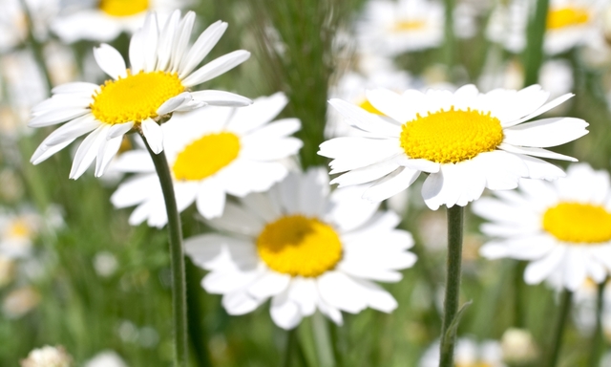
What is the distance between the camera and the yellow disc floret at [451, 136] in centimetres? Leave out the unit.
18.1
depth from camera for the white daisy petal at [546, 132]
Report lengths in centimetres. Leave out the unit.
18.3
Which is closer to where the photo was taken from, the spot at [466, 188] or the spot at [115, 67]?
spot at [466, 188]
